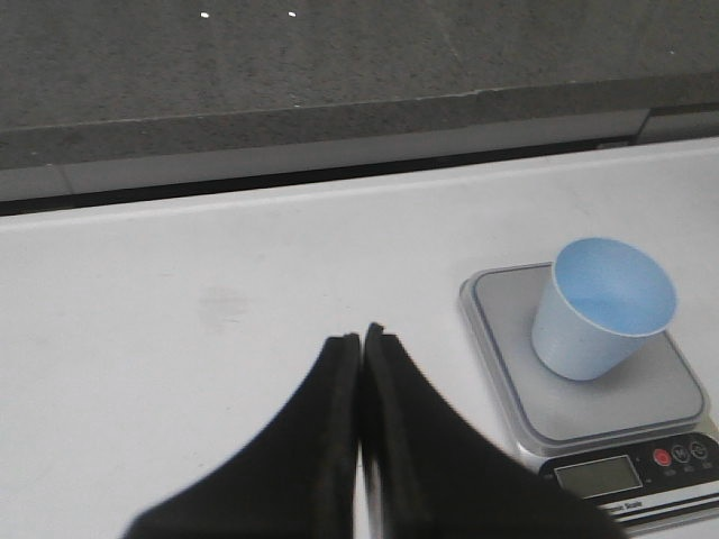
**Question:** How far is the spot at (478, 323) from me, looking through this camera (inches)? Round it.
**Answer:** Depth: 17 inches.

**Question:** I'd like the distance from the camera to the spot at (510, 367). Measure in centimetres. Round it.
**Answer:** It's roughly 39 centimetres from the lens.

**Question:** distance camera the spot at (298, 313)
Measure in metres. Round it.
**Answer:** Looks like 0.45 metres.

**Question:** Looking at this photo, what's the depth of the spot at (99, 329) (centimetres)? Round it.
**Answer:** Close to 43 centimetres.

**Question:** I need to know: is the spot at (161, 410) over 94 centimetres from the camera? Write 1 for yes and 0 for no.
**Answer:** 0

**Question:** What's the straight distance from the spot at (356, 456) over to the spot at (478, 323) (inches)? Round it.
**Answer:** That's roughly 13 inches.

